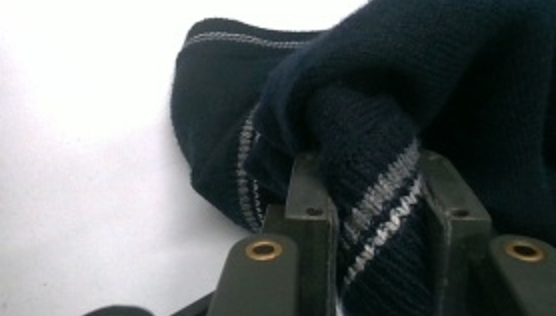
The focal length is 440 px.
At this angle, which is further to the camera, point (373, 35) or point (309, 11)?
point (309, 11)

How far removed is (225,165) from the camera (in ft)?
0.509

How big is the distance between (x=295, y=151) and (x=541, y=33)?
0.205 ft

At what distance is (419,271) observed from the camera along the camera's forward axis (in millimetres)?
78

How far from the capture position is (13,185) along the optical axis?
18.3 cm

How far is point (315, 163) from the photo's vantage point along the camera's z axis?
0.101 metres

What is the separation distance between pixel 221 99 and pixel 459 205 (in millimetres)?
121

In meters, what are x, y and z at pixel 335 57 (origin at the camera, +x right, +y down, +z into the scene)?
(0.012, -0.021, 0.091)

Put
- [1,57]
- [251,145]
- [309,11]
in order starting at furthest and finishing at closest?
[309,11] → [1,57] → [251,145]

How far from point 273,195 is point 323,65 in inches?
2.49

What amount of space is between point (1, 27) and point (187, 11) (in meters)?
0.092

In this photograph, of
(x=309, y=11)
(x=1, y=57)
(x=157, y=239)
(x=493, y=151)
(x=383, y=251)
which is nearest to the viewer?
(x=383, y=251)

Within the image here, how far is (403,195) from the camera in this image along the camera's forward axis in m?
0.082

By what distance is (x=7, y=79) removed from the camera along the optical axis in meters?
0.215

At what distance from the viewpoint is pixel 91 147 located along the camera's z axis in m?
0.197

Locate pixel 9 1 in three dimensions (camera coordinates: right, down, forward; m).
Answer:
(-0.142, -0.084, 0.247)

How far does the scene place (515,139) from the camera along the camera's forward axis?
3.86 inches

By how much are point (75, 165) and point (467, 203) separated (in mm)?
164

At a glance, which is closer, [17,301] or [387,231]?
[387,231]

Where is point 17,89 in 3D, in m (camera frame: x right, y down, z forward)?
(-0.119, -0.032, 0.212)

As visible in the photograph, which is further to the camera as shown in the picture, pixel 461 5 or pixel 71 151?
pixel 71 151

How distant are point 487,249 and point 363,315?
26mm

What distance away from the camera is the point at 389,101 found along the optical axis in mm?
91
